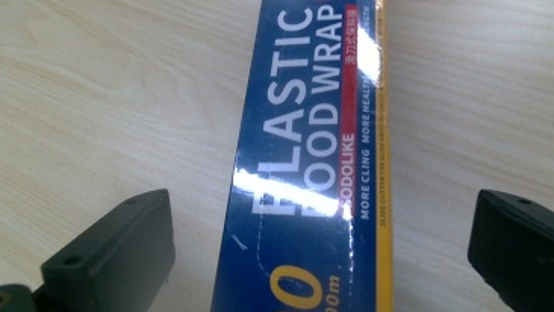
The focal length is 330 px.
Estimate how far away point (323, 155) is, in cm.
10.5
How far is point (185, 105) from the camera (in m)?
0.184
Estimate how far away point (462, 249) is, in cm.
14.1
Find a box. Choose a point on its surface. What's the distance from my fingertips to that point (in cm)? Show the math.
Where the fingertips would meet: at (316, 200), depth ≈ 11.2 cm
Box: at (303, 297), depth ≈ 9.0 cm
Forward = object depth - fingertip depth = 9.0 - 11.2 = -2.2 cm
Right of the fingertips ≈ -0.5 cm
Down from the fingertips ≈ 2.5 cm
Distance = sqrt(forward^2 + right^2 + down^2) = sqrt((-2.2)^2 + (-0.5)^2 + 2.5^2) = 3.4 cm
